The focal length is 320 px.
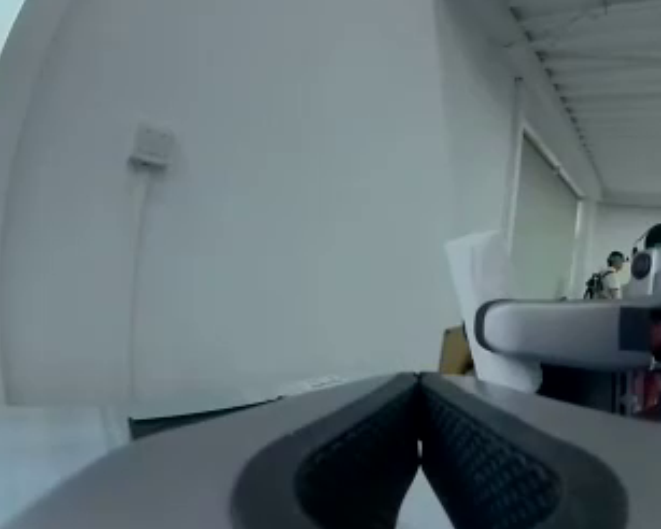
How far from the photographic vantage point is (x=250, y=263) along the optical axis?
902 mm

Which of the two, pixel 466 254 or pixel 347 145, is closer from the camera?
pixel 466 254

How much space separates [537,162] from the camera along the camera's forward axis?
8.195 ft

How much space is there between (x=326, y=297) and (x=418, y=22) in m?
1.210

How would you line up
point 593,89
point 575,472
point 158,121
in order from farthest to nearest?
1. point 593,89
2. point 158,121
3. point 575,472

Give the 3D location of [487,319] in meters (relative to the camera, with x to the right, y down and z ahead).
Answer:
(0.070, 0.027, 0.135)

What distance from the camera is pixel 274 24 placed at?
2.598 ft

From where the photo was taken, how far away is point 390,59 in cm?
107.6

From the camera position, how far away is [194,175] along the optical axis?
0.771 metres

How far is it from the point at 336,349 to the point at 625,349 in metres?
1.074

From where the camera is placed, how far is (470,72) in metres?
1.435

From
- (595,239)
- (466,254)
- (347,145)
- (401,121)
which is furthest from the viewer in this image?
(595,239)

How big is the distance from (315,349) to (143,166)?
2.372 ft

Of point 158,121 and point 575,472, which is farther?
point 158,121

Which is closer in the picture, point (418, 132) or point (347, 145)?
point (347, 145)

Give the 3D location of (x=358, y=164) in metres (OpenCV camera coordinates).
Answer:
(0.088, -0.341, 1.074)

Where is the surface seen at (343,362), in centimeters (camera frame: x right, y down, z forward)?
(3.9, 35.1, 116.5)

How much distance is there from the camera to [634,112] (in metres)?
1.816

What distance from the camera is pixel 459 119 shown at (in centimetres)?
142.0

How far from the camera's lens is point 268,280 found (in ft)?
3.090

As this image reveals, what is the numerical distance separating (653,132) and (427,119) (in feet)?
8.917

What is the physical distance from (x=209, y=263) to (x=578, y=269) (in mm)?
4805

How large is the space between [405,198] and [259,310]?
707mm
